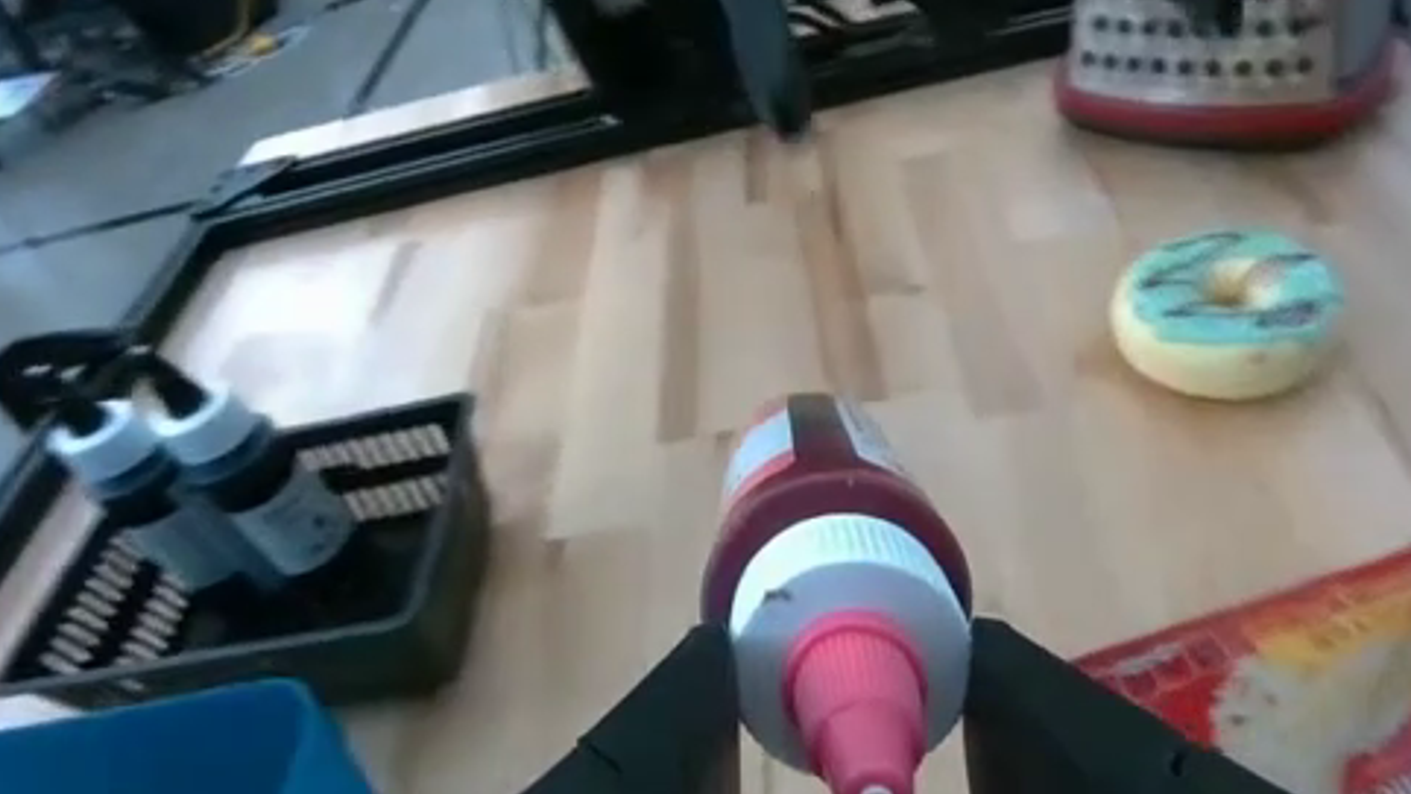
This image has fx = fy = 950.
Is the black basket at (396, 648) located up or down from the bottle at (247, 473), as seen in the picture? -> down
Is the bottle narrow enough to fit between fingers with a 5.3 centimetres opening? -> yes
